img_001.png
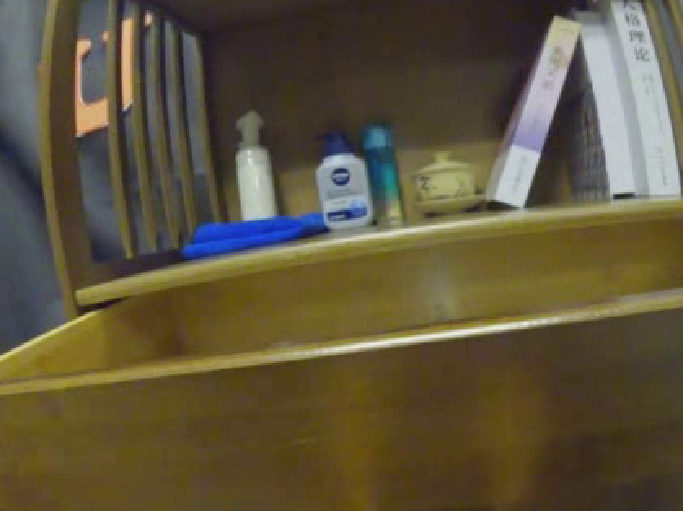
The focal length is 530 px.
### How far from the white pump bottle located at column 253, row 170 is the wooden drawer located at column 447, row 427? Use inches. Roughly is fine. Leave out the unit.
23

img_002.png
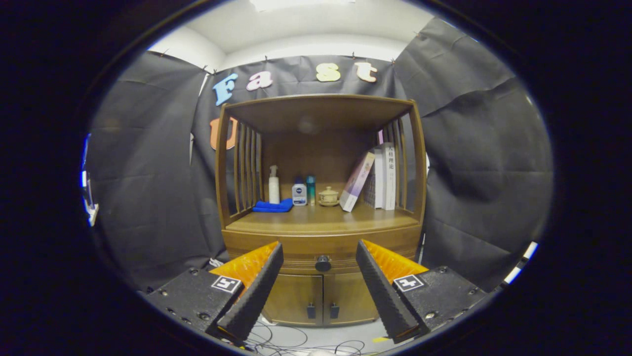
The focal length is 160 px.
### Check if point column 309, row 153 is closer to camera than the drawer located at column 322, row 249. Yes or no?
no

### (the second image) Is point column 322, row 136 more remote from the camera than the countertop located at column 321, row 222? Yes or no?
yes

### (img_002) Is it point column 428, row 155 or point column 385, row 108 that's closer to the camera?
point column 385, row 108

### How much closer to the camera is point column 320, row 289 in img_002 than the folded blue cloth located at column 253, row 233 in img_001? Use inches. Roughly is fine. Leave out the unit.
8

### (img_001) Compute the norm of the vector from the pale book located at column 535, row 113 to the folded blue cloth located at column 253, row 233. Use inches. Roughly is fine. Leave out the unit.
13

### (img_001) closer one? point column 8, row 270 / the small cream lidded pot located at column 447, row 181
small cream lidded pot located at column 447, row 181

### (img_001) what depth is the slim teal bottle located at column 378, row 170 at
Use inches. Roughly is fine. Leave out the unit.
26

